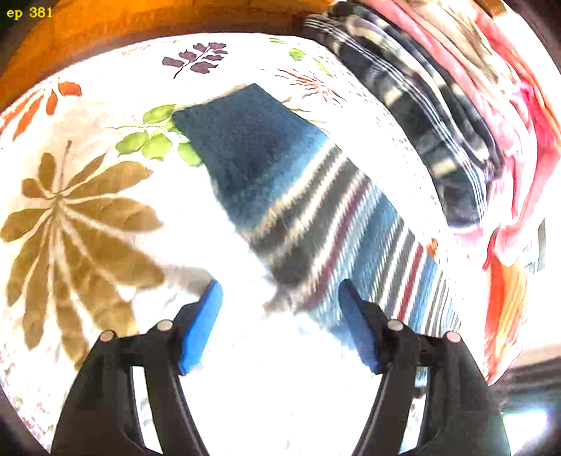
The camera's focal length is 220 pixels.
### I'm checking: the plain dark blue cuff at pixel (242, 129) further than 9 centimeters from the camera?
Yes

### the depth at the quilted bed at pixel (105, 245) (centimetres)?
9.6

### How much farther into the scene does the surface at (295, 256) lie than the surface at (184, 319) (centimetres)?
7.5

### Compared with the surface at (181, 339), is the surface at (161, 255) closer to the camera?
No

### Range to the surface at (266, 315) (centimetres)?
13.8

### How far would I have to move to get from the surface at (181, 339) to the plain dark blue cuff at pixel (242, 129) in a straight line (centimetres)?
15.5

